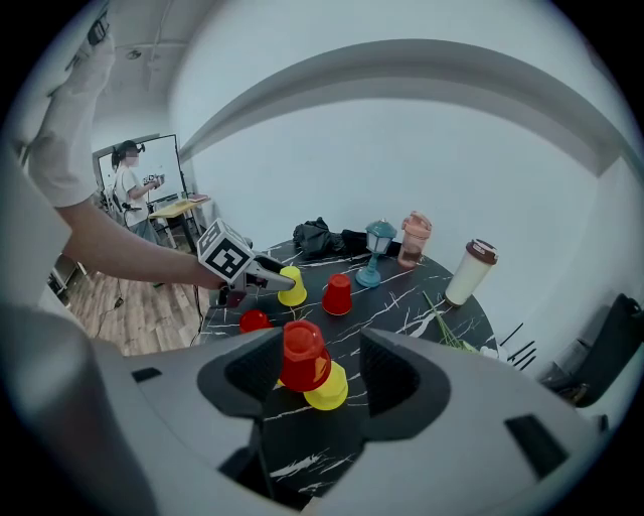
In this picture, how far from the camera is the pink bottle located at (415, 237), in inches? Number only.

17.7

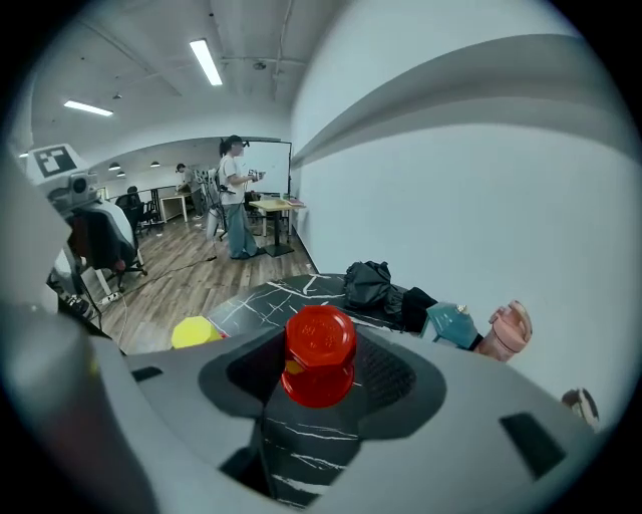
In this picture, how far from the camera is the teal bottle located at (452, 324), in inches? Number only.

5.7

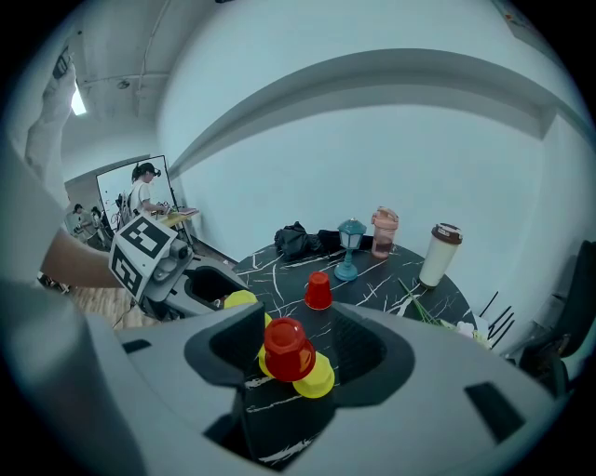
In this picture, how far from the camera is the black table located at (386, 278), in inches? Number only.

15.7

